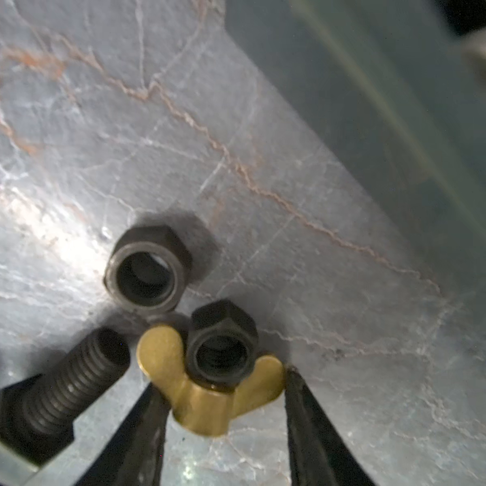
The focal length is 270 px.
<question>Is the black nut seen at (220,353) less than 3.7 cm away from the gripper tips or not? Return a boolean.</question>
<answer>true</answer>
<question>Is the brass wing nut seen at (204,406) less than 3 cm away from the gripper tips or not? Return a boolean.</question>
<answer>true</answer>
